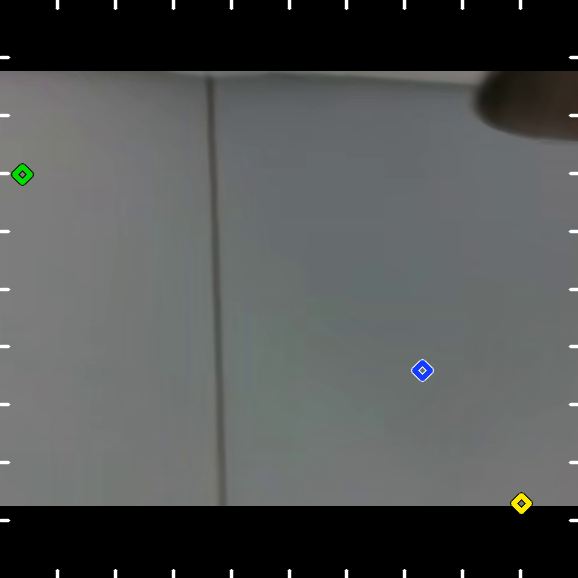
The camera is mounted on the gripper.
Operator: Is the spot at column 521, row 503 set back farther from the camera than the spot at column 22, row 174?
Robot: Yes
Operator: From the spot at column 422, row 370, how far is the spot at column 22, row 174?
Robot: 31.1 cm
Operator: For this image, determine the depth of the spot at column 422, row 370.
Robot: 54.8 cm
